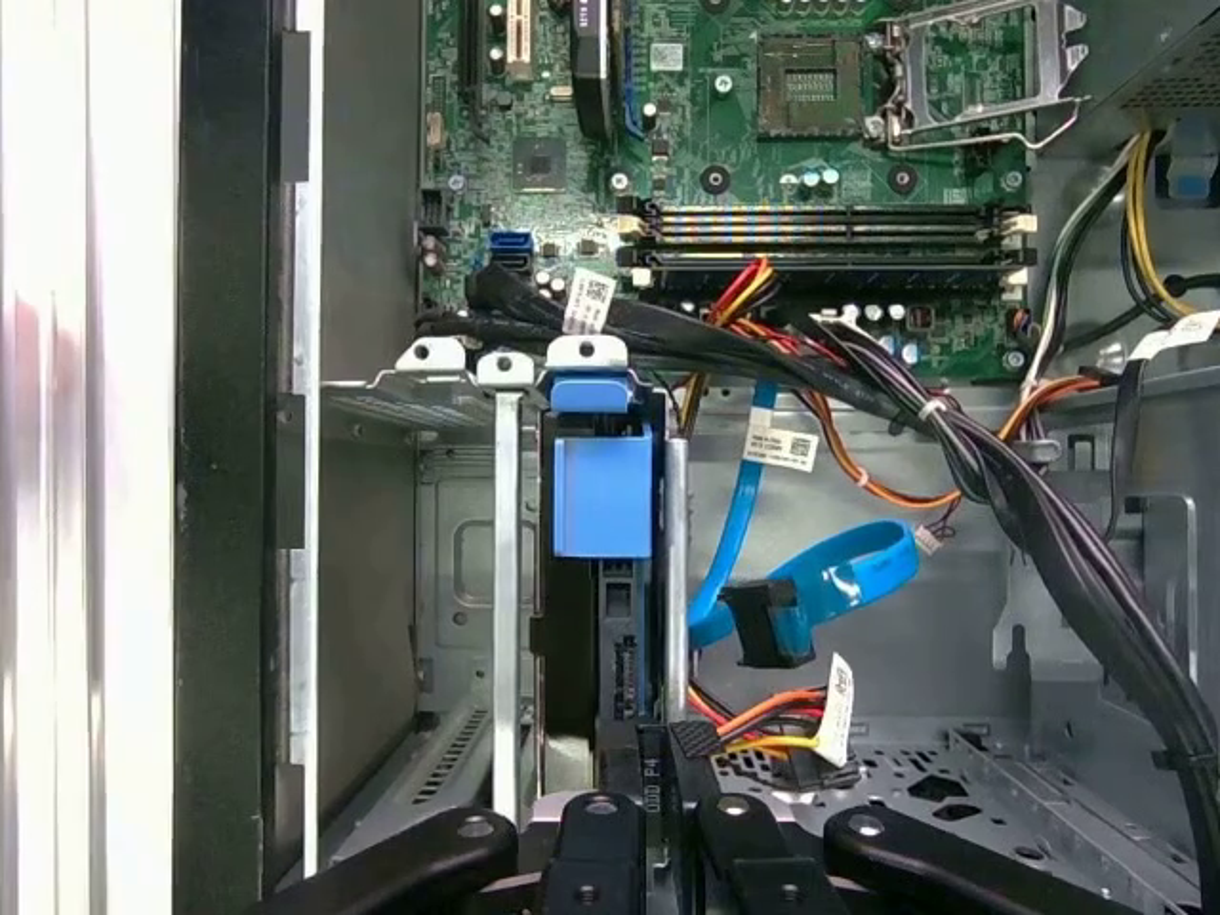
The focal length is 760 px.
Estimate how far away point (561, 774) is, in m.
0.169
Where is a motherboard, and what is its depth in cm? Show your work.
Position in the image: (654, 143)
Edge pixels: (425, 177), (1027, 193)
Size in the image = √((1027 - 425)² + (193 - 177)²) = 602 px
True size ≈ 24.4 cm
Distance = focal length · true size / size in the image = 760 · 24.4 / 602 = 30.8 cm
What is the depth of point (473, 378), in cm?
16.8
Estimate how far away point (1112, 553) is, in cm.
21.3
